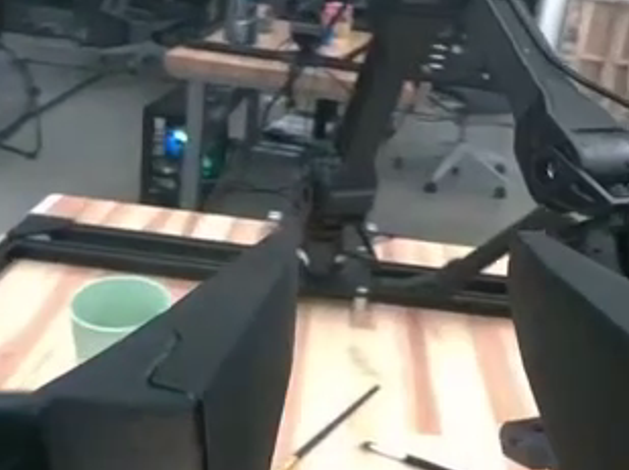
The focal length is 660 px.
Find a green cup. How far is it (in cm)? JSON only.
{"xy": [117, 302], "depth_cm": 56.7}
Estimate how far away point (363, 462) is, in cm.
54.8
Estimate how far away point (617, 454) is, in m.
0.07
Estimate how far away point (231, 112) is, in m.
2.86
